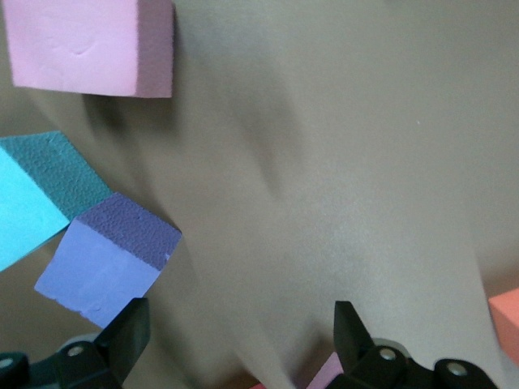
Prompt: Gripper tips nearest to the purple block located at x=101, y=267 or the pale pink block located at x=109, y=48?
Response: It's the purple block that's closer.

